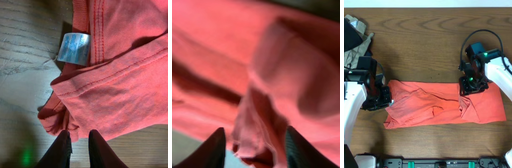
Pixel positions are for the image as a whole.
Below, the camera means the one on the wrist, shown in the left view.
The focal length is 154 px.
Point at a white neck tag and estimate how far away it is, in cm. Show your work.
Pixel: (74, 48)
Opposite edges: (71, 63), (77, 33)
Size in the image = √((77 - 71)² + (63 - 33)²) = 31 px
Actual size ≈ 3.0 cm
Depth = focal length · actual size / size in the image = 154 · 3.0 / 31 = 14.9 cm
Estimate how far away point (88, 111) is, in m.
0.145
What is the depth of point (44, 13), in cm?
13.8
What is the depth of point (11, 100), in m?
0.176
